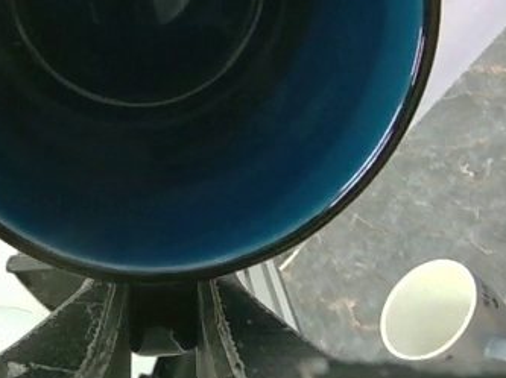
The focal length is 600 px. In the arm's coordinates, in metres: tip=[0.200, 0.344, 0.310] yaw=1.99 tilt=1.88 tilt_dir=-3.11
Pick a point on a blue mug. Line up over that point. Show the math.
Blue mug: at (155, 17)
Where the gripper would land: below the image
Offset right in the image ≈ 0.042 m
Offset up in the image ≈ 0.012 m
Image right, in the arm's axes = (cos(yaw), sin(yaw)) = (cos(1.99), sin(1.99)) = (-0.407, 0.913)
Image up, in the arm's axes = (-sin(yaw), cos(yaw)) = (-0.913, -0.407)
Move = offset right × image right + offset up × image up = 0.042 × (-0.407, 0.913) + 0.012 × (-0.913, -0.407) = (-0.028, 0.033) m
Target = tip + move = (0.200, 0.344) + (-0.028, 0.033) = (0.172, 0.377) m
Length of the move = √((-0.028)² + 0.033²) = 0.043 m
Lined up already (within 0.02 m)? 0.043 ≥ 0.02, so no
